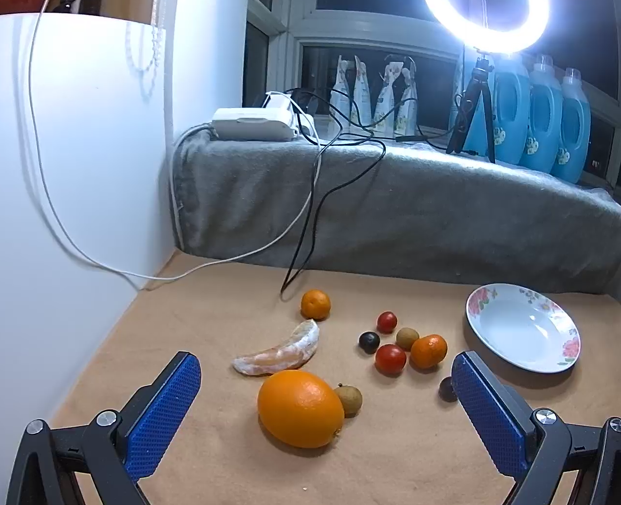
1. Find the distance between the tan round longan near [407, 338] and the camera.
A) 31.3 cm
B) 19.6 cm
A)
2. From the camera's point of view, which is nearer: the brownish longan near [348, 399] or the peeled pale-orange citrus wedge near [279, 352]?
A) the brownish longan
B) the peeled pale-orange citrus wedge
A)
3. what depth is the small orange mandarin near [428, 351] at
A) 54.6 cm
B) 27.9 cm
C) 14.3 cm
B)
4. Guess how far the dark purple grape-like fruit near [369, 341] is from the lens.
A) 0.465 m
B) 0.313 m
B)
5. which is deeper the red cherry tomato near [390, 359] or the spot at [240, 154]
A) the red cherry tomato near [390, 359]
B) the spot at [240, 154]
B)
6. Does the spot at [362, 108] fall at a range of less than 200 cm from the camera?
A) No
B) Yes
B)
